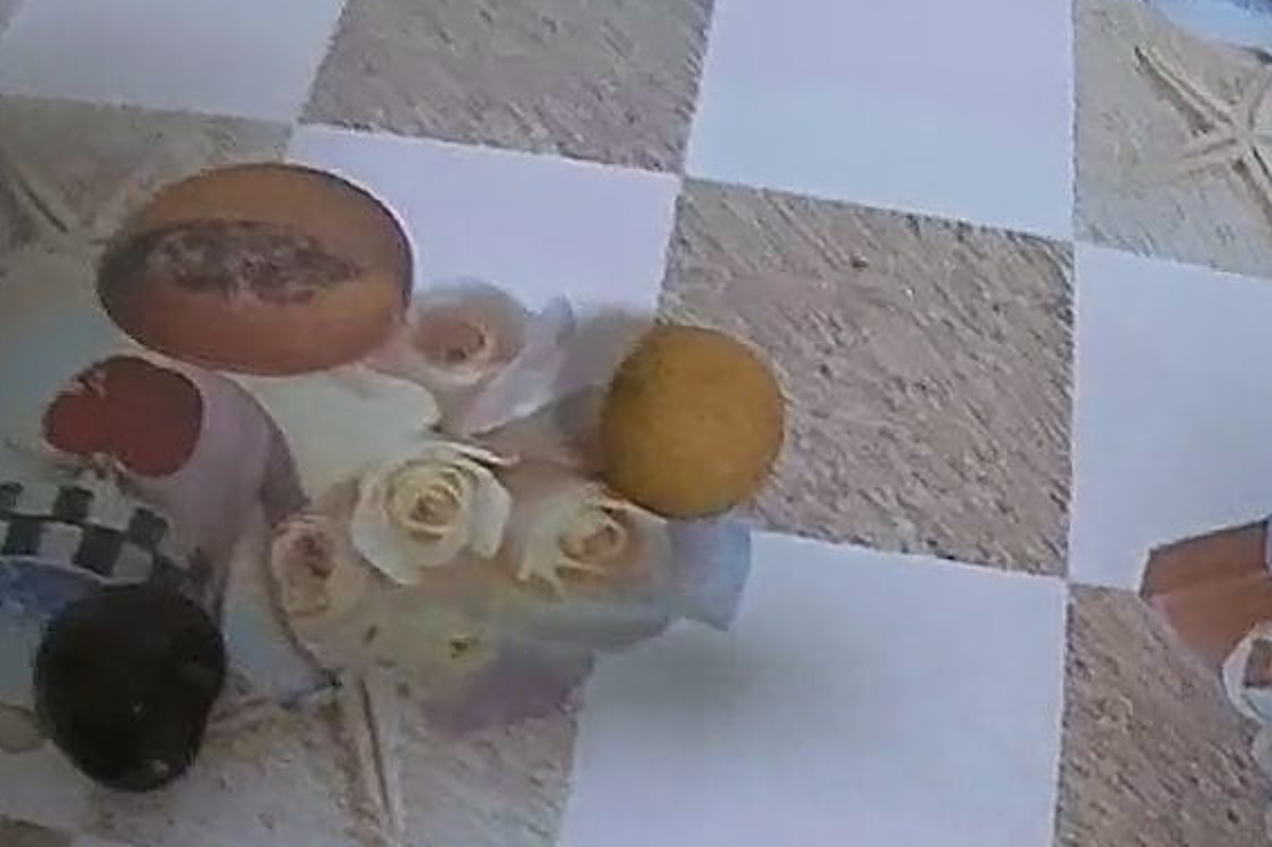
Since the small brownish-yellow fruit at (686,427) won't move, the black ball at (124,670) must go to the right in the image to meet it.
Looking at the image, the black ball at (124,670) is positioned relative to the small brownish-yellow fruit at (686,427) in this vertical direction: down.
